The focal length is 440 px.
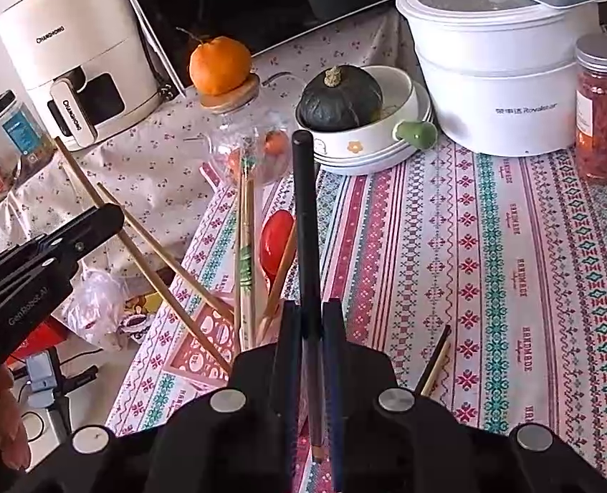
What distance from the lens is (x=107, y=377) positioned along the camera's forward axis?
873 millimetres

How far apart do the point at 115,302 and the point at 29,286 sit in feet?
2.03

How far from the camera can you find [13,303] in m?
0.16

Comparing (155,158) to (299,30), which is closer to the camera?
(299,30)

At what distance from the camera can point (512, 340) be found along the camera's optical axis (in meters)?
0.32

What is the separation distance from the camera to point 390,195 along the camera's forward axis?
19.26 inches

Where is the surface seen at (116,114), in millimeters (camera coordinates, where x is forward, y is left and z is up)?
(670, 315, 216)

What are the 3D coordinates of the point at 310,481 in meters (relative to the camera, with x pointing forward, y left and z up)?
(0.306, -0.005, -0.182)

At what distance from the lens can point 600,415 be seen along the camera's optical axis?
249 mm

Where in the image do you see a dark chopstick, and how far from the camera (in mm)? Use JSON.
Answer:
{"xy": [304, 221], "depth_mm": 130}

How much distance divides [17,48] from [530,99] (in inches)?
29.40

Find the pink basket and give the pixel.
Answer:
(205, 349)

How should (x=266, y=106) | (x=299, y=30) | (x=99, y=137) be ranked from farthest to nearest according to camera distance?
(x=99, y=137)
(x=299, y=30)
(x=266, y=106)

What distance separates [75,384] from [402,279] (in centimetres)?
74.5

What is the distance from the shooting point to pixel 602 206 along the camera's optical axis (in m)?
0.36

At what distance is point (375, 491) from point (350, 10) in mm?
677

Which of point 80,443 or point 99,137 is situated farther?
point 99,137

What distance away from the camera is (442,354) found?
339 millimetres

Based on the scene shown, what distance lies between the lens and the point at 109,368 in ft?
2.93
